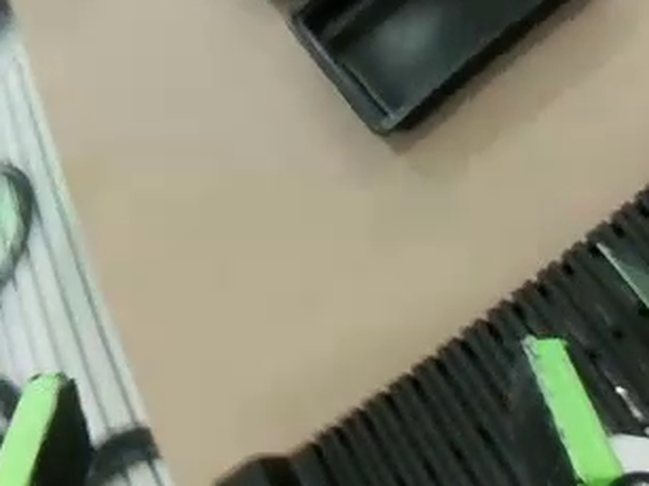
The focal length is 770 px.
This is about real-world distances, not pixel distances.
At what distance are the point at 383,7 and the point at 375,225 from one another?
6.38 inches

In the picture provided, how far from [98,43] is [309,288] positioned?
0.352 meters

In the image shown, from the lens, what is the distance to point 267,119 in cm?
53.0

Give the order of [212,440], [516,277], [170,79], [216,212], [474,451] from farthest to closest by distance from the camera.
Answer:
[170,79]
[216,212]
[212,440]
[516,277]
[474,451]

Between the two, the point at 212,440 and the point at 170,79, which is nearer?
the point at 212,440

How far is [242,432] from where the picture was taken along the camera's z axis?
0.450 metres

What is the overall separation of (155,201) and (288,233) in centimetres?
12.4

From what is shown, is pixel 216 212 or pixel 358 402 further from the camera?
pixel 216 212

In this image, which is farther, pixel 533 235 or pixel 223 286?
pixel 223 286

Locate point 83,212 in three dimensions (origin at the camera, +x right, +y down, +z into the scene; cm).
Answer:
(-19.1, -2.2, 58.8)

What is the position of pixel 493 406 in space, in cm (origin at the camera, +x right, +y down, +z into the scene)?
(8.2, 8.1, 36.4)

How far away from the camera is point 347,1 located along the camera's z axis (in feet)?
1.701

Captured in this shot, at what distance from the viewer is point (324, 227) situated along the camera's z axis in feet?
1.555

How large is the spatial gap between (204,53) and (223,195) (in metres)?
0.135

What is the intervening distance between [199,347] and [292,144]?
0.148 meters

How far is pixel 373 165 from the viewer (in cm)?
47.3

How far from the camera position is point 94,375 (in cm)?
72.6

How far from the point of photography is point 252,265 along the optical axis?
490 mm

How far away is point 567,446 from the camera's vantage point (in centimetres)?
10.6

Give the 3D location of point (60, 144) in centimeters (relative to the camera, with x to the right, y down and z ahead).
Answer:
(-23.0, -8.3, 63.7)

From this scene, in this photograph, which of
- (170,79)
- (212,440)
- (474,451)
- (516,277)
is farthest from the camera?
(170,79)

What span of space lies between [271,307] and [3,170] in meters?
0.570

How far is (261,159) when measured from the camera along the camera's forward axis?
1.705ft
